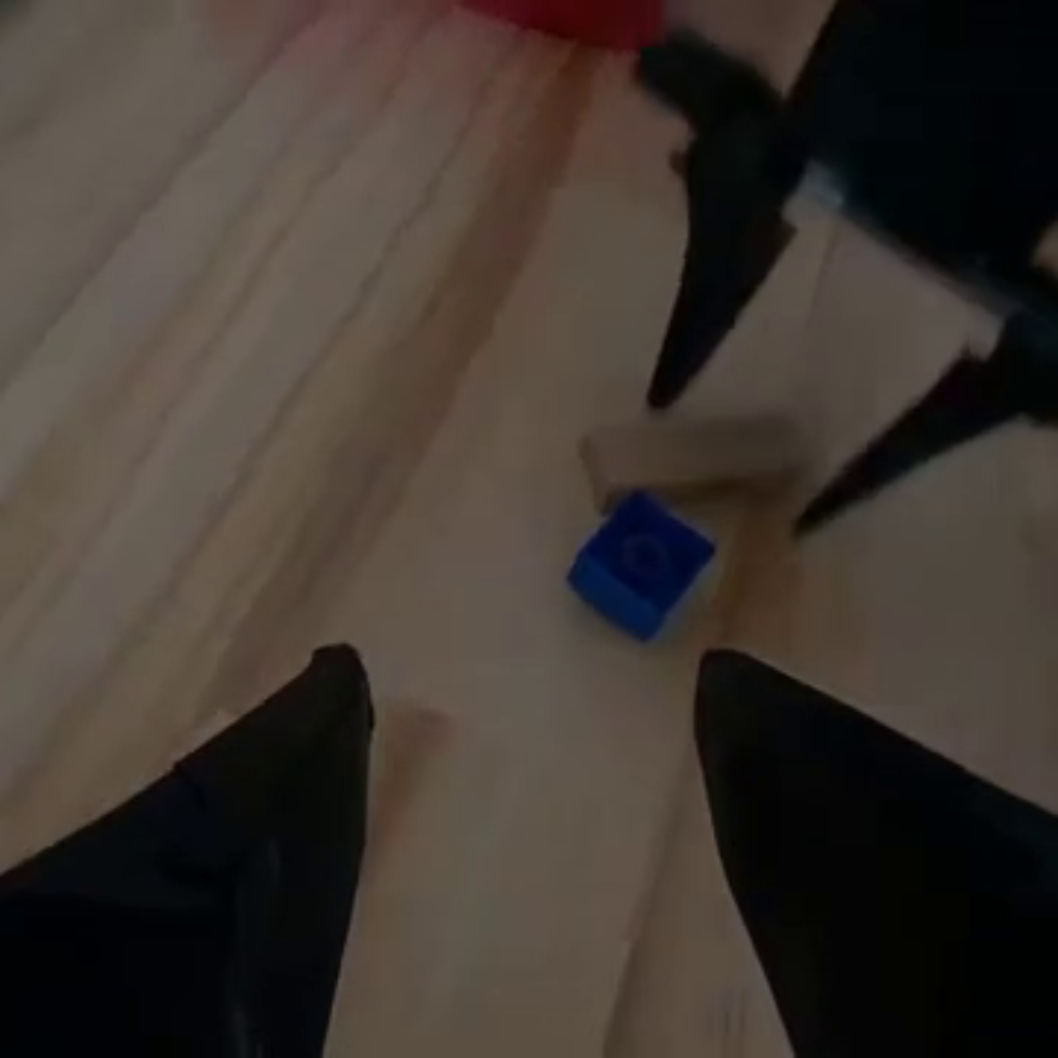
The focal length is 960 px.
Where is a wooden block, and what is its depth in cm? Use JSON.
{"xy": [683, 459], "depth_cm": 33.4}
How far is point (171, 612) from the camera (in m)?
0.292
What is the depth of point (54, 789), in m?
0.263
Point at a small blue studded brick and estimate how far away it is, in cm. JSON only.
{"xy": [645, 556], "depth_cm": 29.4}
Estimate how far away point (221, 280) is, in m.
0.359
